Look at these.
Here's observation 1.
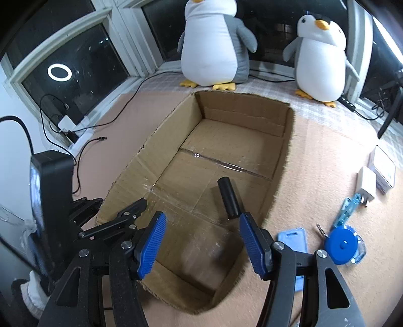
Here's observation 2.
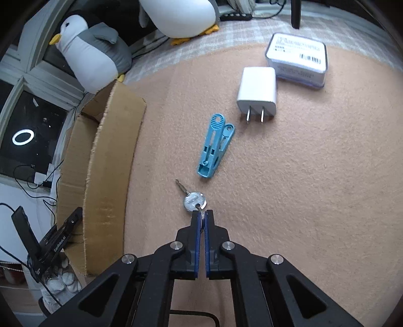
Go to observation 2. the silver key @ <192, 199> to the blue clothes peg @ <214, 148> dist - 5 cm
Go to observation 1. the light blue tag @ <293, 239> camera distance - 15 cm
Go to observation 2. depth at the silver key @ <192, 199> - 13 cm
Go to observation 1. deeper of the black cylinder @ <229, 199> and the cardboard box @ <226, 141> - The cardboard box
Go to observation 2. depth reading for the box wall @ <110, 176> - 16 cm
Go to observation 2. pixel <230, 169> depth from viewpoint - 14 cm
